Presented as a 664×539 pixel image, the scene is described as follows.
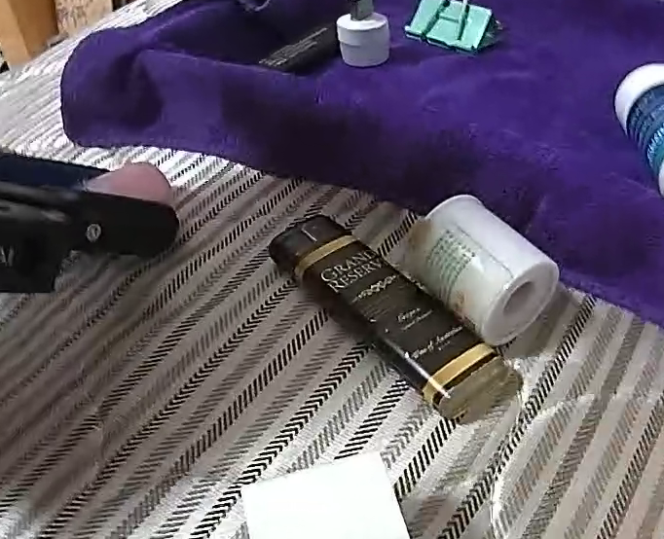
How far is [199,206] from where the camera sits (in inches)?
8.41

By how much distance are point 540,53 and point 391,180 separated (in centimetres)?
14.5

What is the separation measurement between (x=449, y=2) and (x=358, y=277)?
0.633 ft

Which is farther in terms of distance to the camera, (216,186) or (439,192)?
(216,186)

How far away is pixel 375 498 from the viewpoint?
0.332 feet

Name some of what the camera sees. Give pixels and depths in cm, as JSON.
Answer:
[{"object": "white plug adapter", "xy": [328, 537], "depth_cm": 9.6}, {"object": "dark Grand Reserve bottle", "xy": [396, 313], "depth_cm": 15.3}, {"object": "white roll", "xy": [484, 265], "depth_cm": 14.3}]

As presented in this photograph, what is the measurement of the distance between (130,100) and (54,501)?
175 millimetres

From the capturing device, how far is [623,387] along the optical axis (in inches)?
5.59

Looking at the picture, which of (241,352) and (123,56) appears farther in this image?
(123,56)

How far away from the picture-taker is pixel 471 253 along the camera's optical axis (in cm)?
14.6

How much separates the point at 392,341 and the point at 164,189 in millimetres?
105

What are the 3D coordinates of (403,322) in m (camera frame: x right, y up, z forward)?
(0.018, -0.013, 0.151)

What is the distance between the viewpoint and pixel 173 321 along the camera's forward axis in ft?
0.566

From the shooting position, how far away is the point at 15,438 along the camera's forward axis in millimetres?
147

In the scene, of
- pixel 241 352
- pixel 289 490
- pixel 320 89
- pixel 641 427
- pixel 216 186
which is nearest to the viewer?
pixel 289 490

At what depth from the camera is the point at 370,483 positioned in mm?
103

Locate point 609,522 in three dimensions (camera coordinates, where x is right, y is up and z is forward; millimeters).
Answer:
(64, -54, 117)

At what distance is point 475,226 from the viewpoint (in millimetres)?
150
